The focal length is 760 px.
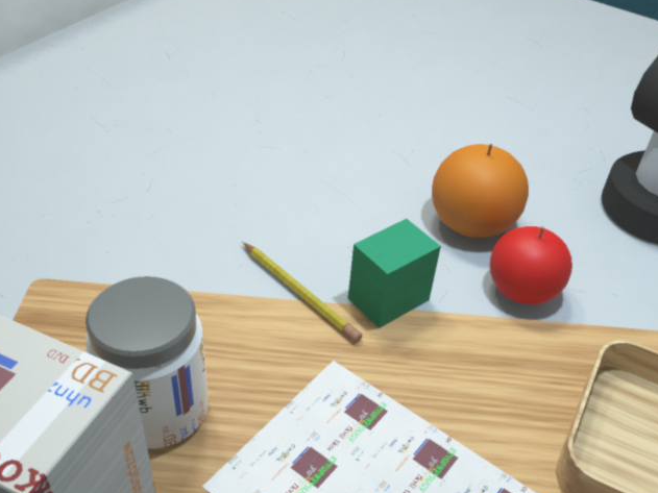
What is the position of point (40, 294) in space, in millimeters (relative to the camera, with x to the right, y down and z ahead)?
(-218, 36, 568)

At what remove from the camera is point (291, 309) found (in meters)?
0.572

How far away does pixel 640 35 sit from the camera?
94.1 centimetres

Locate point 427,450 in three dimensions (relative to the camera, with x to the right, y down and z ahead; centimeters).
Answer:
(6.0, 12.6, 46.6)

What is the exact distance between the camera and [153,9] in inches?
36.30

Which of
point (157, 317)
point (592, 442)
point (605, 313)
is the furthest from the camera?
point (605, 313)

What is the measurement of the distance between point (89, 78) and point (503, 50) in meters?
0.468

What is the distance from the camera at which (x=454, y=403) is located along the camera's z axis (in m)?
0.515

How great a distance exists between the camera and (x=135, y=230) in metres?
0.627

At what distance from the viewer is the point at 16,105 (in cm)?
75.3

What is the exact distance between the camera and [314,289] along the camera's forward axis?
589 millimetres

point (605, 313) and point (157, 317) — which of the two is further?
point (605, 313)

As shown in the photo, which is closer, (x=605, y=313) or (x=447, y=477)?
(x=447, y=477)

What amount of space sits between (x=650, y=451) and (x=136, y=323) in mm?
337

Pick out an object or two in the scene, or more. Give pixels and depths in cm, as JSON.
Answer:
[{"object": "jar", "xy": [154, 352], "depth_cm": 41.5}, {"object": "block", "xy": [392, 272], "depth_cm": 52.7}, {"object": "box", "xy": [24, 453], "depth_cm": 29.5}]

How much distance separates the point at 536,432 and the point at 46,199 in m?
0.440

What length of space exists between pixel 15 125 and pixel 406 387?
0.462 metres

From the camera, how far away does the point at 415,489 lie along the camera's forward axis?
44.6 cm
